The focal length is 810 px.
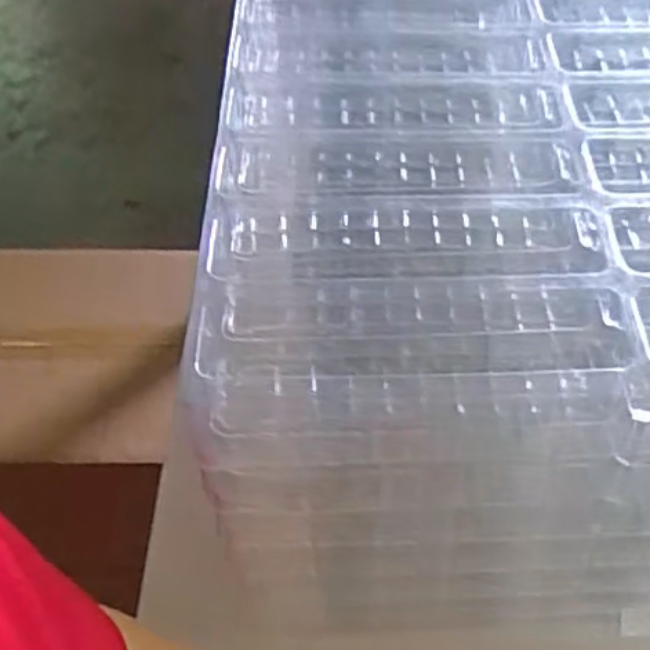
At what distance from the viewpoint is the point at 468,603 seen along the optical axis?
389 mm

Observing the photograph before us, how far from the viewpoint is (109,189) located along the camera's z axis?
77.46 inches

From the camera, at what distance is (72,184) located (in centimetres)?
200.6

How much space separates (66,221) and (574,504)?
1.802 m

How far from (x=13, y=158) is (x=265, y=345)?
1.893 meters

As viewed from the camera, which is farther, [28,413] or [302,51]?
[28,413]

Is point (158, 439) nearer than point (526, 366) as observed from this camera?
No

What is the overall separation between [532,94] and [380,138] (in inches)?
3.81

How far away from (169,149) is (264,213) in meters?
1.715

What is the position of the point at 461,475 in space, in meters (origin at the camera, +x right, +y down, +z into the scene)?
(0.058, 0.064, 0.333)

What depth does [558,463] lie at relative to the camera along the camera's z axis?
32.5 centimetres

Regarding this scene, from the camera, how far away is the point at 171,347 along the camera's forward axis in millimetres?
998

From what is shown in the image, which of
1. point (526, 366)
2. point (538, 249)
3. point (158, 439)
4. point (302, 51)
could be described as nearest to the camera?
point (526, 366)

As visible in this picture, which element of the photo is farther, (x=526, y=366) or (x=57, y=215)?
(x=57, y=215)

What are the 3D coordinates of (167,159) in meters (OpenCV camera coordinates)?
(-0.353, -0.365, 2.044)

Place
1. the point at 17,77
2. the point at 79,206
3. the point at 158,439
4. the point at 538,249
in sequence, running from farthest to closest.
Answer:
the point at 17,77
the point at 79,206
the point at 158,439
the point at 538,249

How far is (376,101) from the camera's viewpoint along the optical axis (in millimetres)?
488

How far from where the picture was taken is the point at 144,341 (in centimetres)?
100.6

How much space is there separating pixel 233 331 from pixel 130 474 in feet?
1.909

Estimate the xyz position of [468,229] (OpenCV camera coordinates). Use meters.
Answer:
(0.071, -0.044, 0.400)

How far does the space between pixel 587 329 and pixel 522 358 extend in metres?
0.031

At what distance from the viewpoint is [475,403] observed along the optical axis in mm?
328

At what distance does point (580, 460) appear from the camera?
32.3 cm
